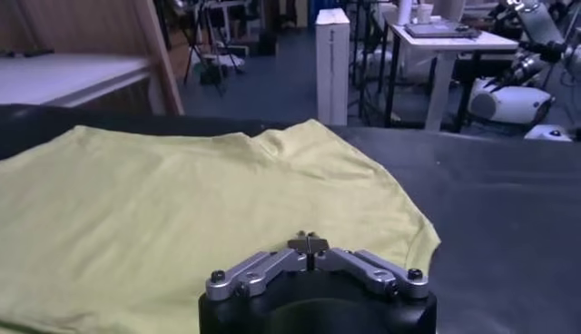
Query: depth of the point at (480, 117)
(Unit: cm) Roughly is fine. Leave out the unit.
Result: 241
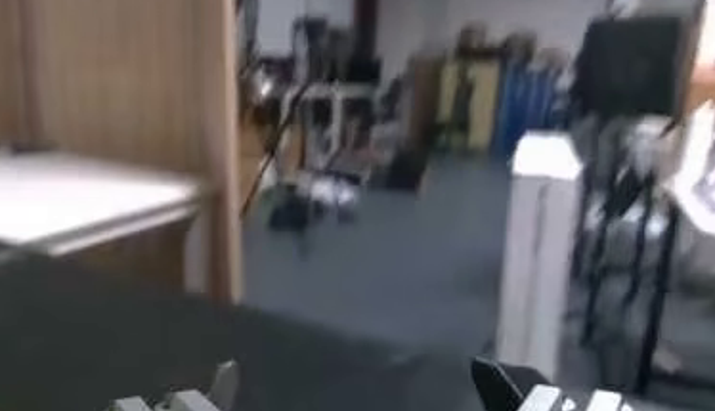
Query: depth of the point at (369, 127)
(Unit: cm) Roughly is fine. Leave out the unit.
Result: 643
